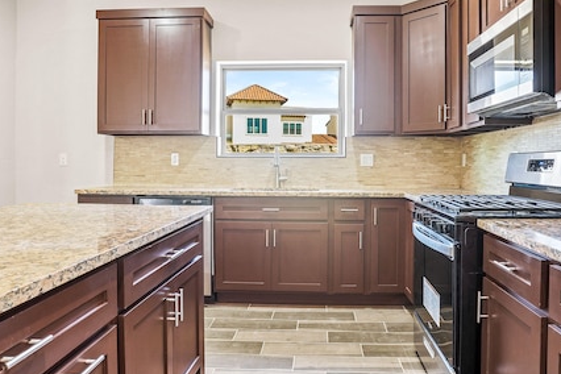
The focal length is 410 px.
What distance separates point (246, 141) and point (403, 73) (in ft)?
4.91

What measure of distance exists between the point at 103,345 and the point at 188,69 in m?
2.63

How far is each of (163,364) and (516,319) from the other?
1264 millimetres

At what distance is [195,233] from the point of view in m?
1.92

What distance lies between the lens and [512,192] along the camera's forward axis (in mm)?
2336

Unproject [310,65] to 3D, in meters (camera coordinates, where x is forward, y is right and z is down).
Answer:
(3.63, 0.27, -1.09)

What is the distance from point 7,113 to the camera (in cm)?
385

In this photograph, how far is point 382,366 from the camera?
2.22 m

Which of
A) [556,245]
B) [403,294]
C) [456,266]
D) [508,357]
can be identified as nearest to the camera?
[556,245]

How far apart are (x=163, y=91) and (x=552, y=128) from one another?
2785mm

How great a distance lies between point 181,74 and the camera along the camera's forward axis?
11.1 ft

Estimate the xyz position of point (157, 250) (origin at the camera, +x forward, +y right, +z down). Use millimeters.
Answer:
(1499, -430, 222)

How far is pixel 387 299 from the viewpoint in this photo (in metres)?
3.14

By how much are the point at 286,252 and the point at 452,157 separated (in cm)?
167

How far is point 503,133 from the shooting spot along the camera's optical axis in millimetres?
2687

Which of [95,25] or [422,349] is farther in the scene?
[95,25]

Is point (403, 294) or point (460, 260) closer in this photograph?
point (460, 260)

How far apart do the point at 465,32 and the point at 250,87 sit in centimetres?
189

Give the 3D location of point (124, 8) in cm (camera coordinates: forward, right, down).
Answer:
(376, -141, -162)

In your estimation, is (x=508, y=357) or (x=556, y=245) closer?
(x=556, y=245)

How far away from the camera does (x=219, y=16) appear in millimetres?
3679

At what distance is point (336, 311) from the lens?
306 centimetres

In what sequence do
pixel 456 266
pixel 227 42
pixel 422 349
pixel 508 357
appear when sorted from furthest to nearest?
pixel 227 42 → pixel 422 349 → pixel 456 266 → pixel 508 357
